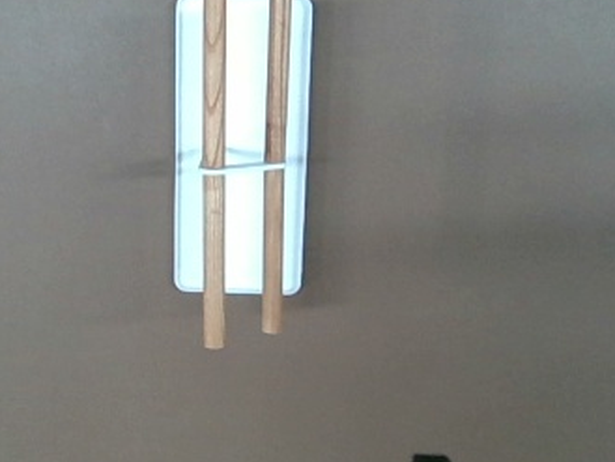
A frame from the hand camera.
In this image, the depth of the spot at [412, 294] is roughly 0.63 m.
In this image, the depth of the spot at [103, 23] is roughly 0.56 m.
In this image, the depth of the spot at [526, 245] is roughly 0.63 m.
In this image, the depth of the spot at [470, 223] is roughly 0.62 m.
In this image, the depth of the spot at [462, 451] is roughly 0.66 m.
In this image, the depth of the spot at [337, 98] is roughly 0.59 m.
